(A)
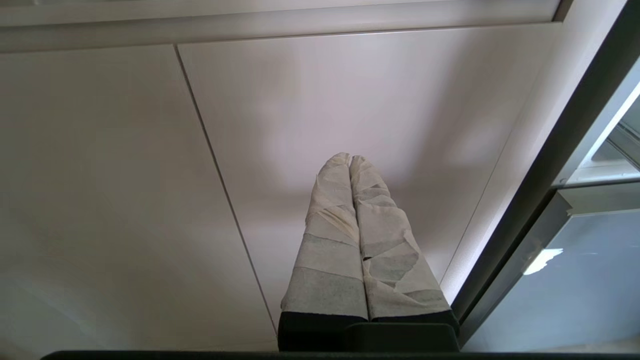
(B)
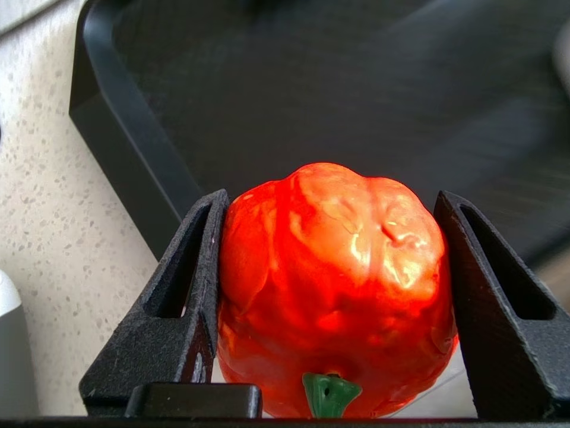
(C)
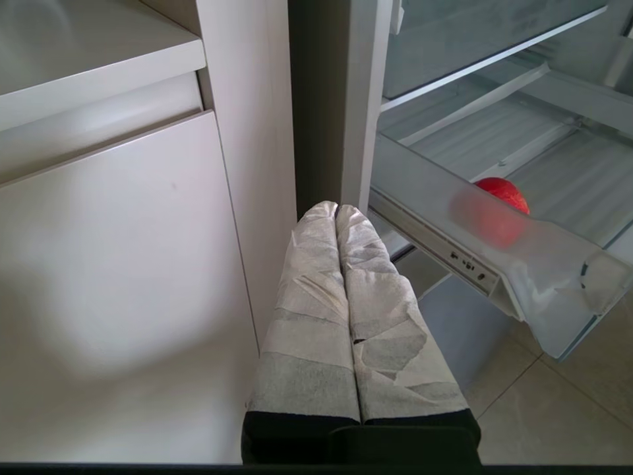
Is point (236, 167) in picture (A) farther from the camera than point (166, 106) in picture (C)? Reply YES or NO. YES.
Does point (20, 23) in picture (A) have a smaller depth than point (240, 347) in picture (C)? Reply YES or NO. YES.
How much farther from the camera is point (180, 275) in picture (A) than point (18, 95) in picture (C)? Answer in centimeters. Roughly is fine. 52 cm.
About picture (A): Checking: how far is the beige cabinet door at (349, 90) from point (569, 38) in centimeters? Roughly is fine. Approx. 27 cm.
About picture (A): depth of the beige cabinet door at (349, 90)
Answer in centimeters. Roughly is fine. Approx. 43 cm.
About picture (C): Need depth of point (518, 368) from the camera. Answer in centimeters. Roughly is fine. Approx. 131 cm.
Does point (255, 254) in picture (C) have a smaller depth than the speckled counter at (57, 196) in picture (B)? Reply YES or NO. NO.
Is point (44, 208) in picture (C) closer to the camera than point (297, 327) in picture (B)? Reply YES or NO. NO.
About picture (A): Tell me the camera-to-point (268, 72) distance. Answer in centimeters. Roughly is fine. Approx. 40 cm.
